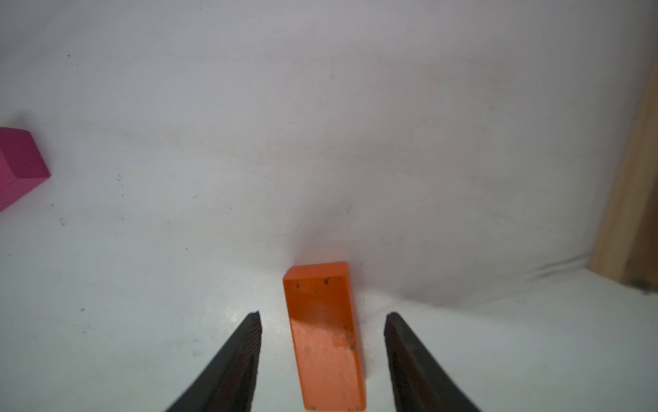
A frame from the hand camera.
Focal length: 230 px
distance between point 294,66 and point 505,205 (inches): 4
depth reading for point 294,66 (inches): 4
depth at point 240,211 (inches): 5
range to point 66,298 (inches): 6
depth to point 505,205 (inches): 4
point 240,211 to point 561,381 straight line (inches): 6
